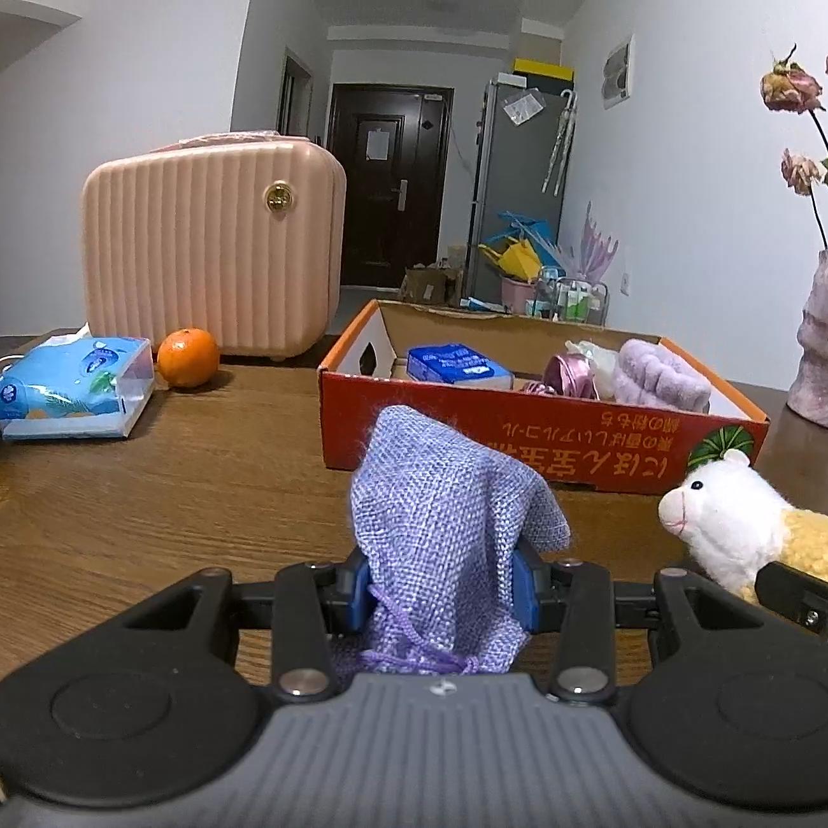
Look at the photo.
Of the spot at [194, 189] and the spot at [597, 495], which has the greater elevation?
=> the spot at [194, 189]
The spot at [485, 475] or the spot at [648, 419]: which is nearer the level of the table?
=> the spot at [648, 419]
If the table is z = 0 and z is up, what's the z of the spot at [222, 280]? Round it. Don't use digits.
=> nine centimetres
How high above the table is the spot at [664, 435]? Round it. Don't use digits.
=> five centimetres
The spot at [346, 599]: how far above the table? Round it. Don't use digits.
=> ten centimetres
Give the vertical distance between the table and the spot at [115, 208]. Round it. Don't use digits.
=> eighteen centimetres
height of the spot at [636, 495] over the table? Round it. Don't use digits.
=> zero centimetres
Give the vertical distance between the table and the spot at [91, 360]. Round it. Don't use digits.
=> six centimetres
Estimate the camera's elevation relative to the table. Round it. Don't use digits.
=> eighteen centimetres
